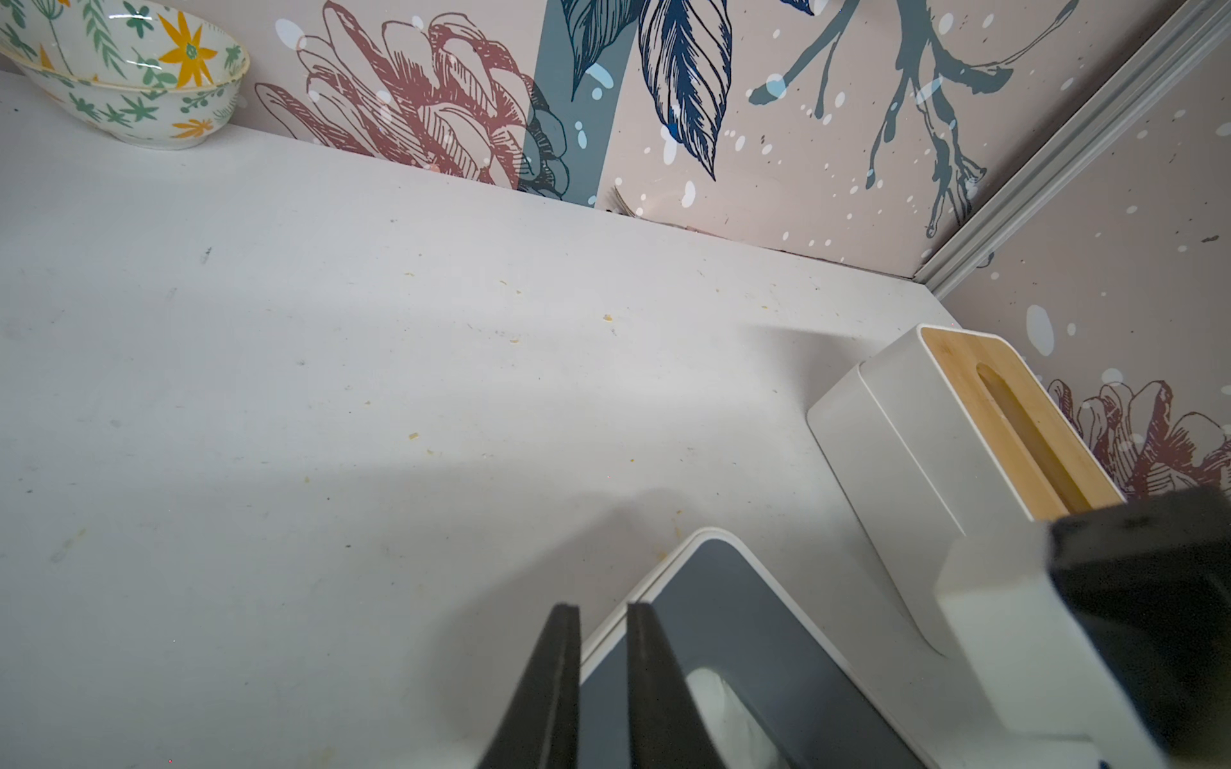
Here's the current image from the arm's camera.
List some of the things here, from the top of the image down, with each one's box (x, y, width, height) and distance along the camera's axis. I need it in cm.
- white box: [807, 325, 226, 331]; 27.7 cm
- gray tray: [578, 530, 351, 239]; 17.0 cm

